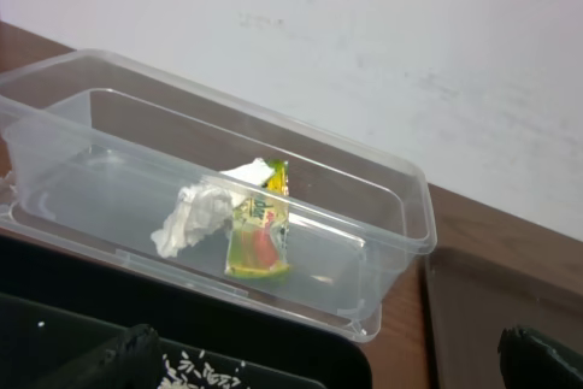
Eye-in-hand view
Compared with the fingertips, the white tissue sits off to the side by 8 cm left.
